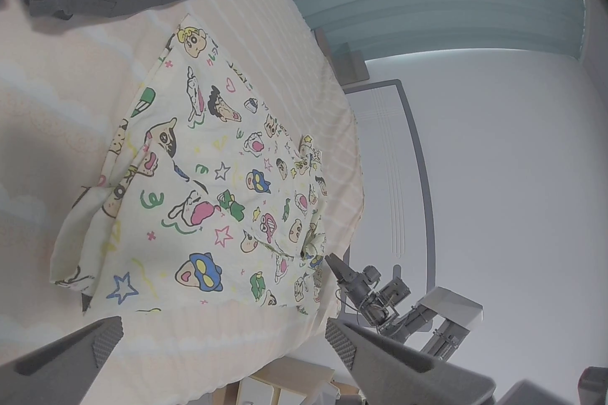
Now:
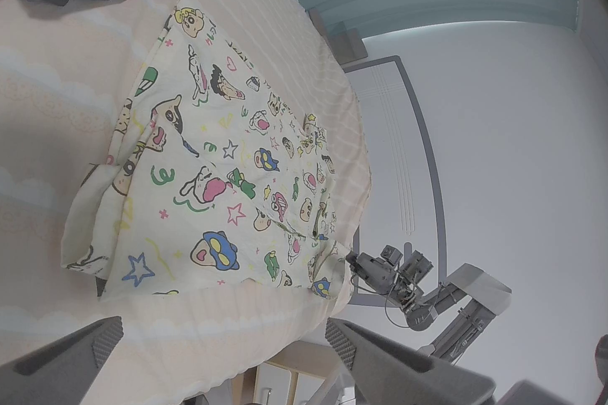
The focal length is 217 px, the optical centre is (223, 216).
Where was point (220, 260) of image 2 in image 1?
[204, 281]
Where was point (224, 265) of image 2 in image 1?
[207, 286]
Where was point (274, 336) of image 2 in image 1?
[255, 354]
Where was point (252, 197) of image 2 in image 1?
[240, 220]
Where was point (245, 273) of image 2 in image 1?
[228, 295]
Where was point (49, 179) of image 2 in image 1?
[43, 197]
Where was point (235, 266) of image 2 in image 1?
[219, 288]
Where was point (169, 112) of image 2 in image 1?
[163, 134]
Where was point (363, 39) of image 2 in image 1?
[366, 62]
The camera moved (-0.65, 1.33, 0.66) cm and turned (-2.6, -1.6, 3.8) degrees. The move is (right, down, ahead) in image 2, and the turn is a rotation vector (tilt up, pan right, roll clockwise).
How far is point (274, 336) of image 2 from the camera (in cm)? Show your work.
Match in image 1: (255, 354)
Lens distortion: too large to triangulate
Depth by eye: about 32.2 cm
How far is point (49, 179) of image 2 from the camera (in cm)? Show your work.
Match in image 1: (43, 197)
Lens distortion: too large to triangulate
Depth by eye: about 11.5 cm
